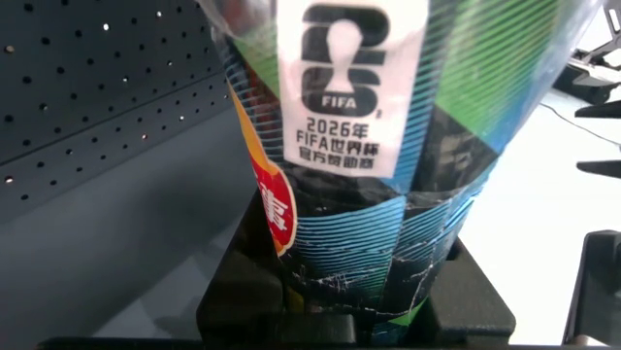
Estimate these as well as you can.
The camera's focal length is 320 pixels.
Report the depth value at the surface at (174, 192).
33.6 cm
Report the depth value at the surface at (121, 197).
32.1 cm
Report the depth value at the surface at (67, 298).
24.5 cm
